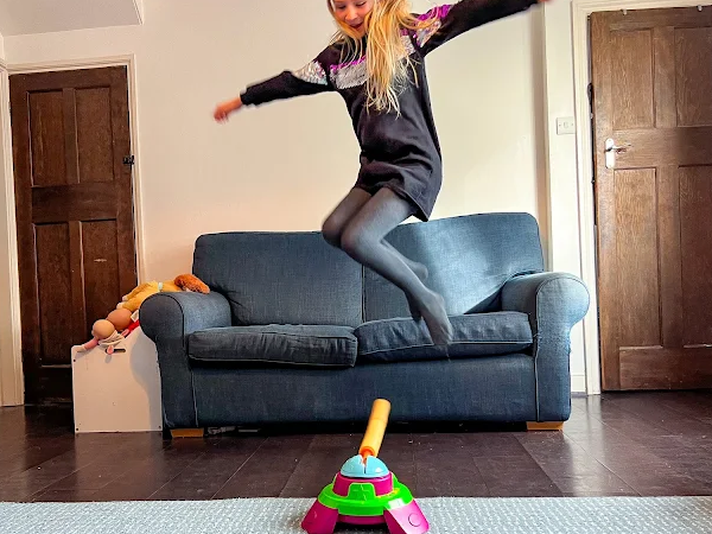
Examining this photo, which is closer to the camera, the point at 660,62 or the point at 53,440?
the point at 53,440

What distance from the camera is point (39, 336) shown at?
4184 mm

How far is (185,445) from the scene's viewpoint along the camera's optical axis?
288cm

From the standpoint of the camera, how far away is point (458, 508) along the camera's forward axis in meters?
1.87

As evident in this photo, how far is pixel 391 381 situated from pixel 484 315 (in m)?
0.50

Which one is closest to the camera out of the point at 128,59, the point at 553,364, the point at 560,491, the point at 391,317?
the point at 560,491

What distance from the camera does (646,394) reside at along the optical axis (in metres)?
3.65

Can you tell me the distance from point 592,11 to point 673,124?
2.55 feet

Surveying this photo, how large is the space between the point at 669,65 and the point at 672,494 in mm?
2686

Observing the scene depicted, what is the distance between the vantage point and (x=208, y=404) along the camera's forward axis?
301cm

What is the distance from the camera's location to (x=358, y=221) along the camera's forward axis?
1750mm

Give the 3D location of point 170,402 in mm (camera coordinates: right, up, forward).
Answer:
(-826, -605, 3023)

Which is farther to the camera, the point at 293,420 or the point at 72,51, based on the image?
the point at 72,51

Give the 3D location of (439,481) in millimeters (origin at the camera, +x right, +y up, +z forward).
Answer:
(270, -692, 2183)

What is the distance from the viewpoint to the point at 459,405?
9.51ft

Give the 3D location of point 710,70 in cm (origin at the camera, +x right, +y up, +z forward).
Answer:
(198, 110, 377)

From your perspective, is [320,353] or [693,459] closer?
[693,459]

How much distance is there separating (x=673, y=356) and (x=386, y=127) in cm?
267

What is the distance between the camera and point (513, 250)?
351 cm

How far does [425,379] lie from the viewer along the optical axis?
2.91m

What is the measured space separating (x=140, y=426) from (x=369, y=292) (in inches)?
51.0

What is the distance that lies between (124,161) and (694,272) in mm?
3375

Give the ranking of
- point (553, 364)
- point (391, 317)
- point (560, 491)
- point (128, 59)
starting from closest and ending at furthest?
1. point (560, 491)
2. point (553, 364)
3. point (391, 317)
4. point (128, 59)
